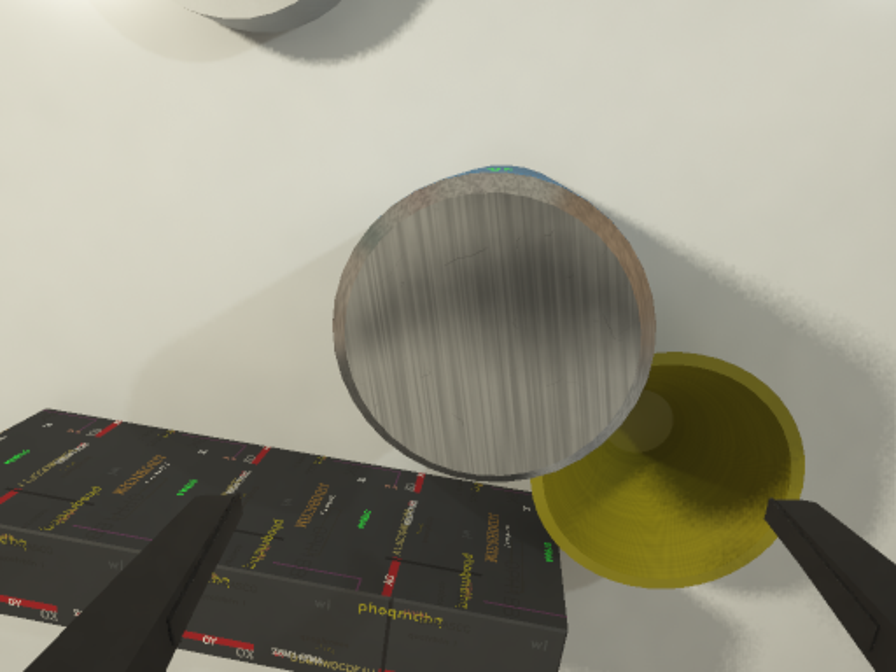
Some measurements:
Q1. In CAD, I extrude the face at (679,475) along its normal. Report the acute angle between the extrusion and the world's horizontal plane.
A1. Around 31 deg

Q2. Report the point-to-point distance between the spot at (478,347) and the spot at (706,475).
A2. Around 5.6 inches

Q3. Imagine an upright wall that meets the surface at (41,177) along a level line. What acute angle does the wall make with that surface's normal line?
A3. Around 0 deg

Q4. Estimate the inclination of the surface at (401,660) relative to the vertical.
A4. Around 90 deg

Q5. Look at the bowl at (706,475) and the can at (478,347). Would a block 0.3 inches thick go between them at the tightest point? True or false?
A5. False

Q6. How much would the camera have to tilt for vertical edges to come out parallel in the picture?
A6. Around 72 deg

